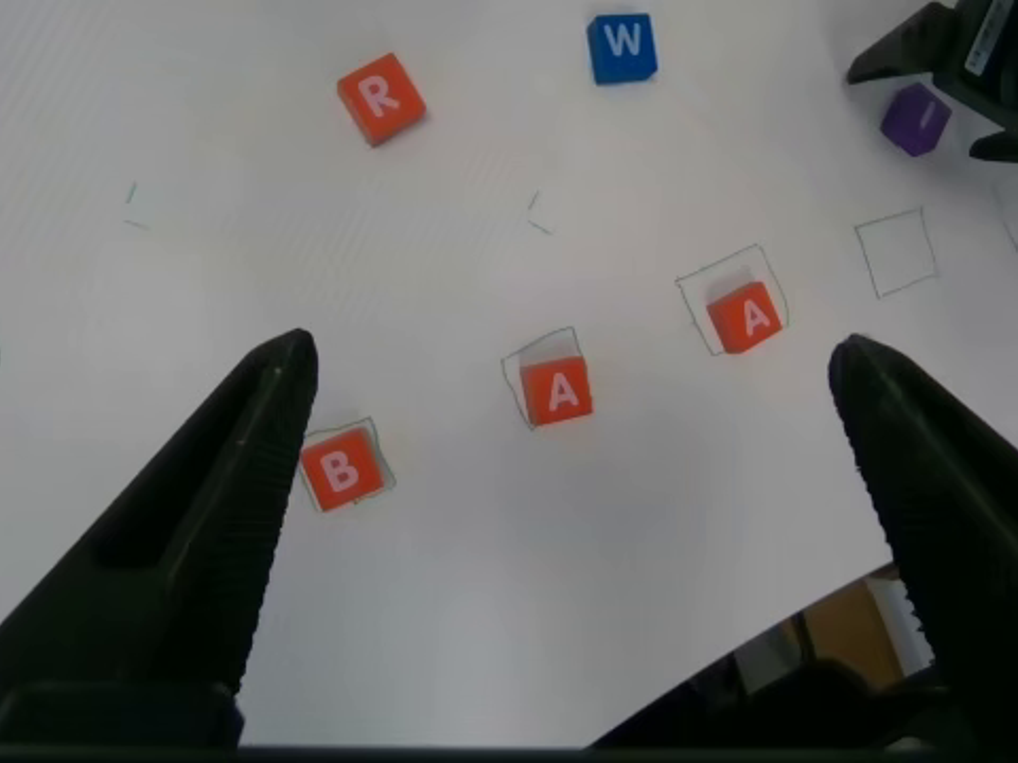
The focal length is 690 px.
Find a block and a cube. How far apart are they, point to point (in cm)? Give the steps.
Block: pixel (380, 94), depth ≈ 31.1 cm
Cube: pixel (917, 115), depth ≈ 39.4 cm
Offset in the image plane ≈ 29.5 cm
Depth offset = 39.4 − 31.1 = 8.3 cm
Total distance = √(offset in the image plane² + depth offset²) = √(29.5² + 8.3²) = 30.6 cm
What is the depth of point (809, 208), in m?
0.394
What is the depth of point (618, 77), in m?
0.352
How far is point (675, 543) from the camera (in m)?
0.374
